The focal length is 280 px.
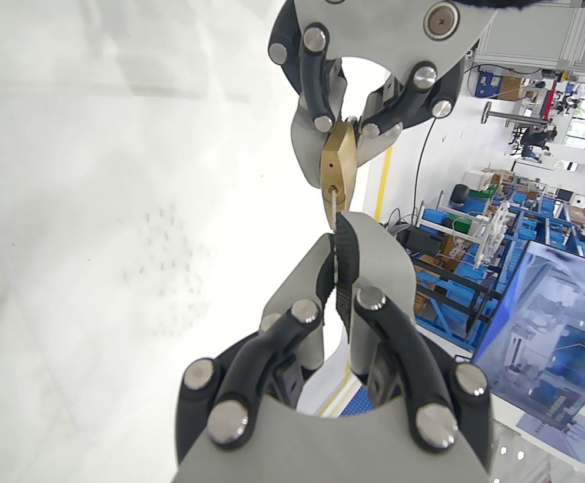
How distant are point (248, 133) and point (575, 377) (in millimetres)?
2609

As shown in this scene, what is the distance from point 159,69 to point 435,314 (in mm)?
3201

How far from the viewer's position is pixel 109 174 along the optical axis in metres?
0.214

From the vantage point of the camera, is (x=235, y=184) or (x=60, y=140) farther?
(x=235, y=184)

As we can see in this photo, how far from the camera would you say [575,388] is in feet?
5.415

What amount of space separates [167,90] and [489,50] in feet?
11.054

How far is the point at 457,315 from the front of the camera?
2.682 metres

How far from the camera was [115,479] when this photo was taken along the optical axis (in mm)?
333

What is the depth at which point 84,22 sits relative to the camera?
0.557ft

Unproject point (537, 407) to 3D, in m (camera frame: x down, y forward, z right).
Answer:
(1.297, 1.902, 1.895)

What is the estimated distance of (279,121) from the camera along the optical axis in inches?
12.00

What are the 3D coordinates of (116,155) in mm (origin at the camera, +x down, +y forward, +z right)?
(-63, 212, -128)

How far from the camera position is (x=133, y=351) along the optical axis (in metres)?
0.286

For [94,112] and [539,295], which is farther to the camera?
[539,295]

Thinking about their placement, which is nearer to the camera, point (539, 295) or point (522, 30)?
point (539, 295)

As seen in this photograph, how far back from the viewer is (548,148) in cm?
514.4

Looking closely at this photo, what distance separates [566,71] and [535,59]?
276 millimetres
